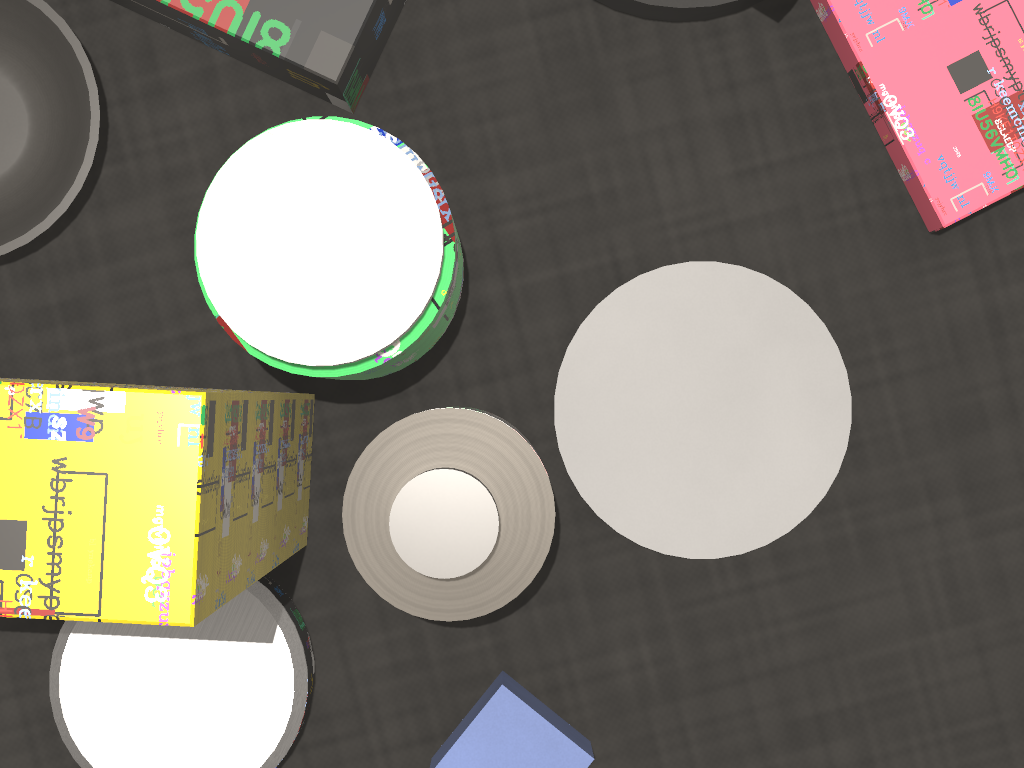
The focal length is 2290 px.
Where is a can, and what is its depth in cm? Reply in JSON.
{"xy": [186, 687], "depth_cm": 74.9}
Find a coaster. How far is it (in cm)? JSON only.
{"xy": [702, 410], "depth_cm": 78.1}
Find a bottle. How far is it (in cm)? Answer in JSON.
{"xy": [449, 513], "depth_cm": 62.6}
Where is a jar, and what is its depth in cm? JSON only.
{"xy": [329, 250], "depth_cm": 63.8}
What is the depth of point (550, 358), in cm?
78.5
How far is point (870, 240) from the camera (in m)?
0.785
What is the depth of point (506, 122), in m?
0.785
